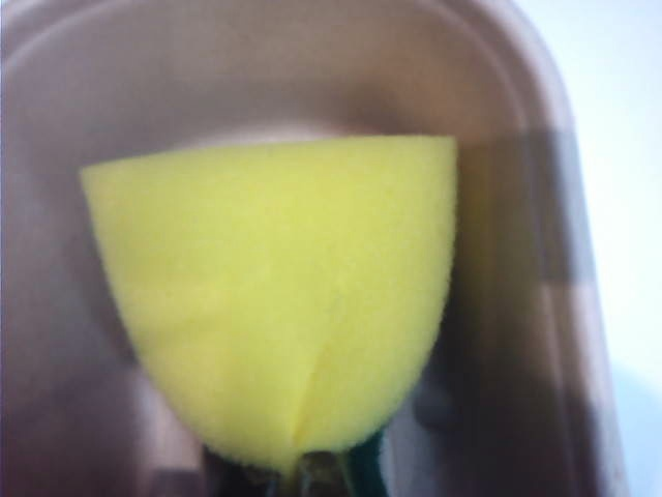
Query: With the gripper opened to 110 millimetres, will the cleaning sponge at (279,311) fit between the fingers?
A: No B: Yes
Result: B
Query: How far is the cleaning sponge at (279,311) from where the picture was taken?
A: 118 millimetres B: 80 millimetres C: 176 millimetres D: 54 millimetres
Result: B
